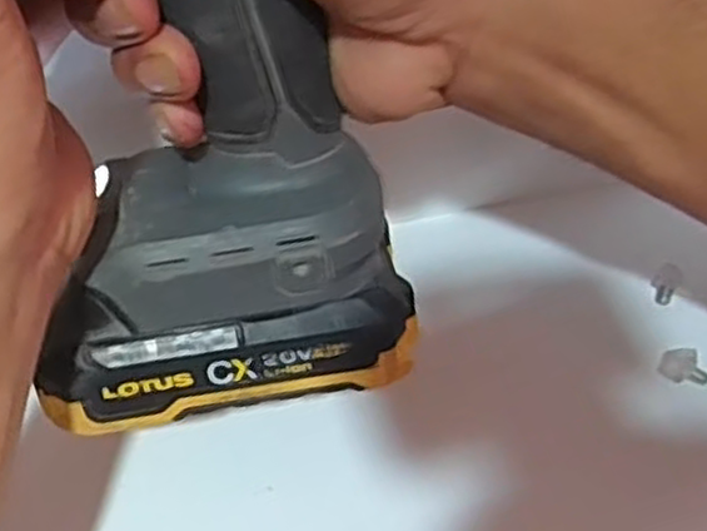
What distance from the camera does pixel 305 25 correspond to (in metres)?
0.23

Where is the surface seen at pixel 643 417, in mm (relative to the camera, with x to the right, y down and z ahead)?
(108, 57, 337)

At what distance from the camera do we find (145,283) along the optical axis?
23.7 centimetres

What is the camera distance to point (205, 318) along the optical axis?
247mm

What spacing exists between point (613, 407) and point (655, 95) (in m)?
0.15

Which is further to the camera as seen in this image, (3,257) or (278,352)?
(278,352)

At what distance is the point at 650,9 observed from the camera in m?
0.22

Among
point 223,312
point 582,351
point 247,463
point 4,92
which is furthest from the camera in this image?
point 582,351

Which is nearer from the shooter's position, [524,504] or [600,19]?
[600,19]

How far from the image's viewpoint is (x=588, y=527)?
337 mm

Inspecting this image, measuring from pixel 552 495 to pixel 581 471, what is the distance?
0.01 m

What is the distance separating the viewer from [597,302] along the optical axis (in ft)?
1.17

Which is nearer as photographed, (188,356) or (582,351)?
(188,356)

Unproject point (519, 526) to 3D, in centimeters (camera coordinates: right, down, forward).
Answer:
(6.2, 9.8, 33.7)

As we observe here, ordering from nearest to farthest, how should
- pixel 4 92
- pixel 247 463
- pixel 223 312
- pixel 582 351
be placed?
1. pixel 4 92
2. pixel 223 312
3. pixel 247 463
4. pixel 582 351

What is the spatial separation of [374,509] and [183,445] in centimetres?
7.3

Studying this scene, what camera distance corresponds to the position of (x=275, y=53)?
228mm

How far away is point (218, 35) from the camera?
8.77 inches

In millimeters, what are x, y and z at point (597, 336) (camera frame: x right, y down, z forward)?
(95, 28, 351)

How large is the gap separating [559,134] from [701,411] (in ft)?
0.47

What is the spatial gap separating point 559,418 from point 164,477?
0.492 ft

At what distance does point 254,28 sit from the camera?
223 mm

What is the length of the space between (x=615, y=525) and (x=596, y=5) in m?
0.20
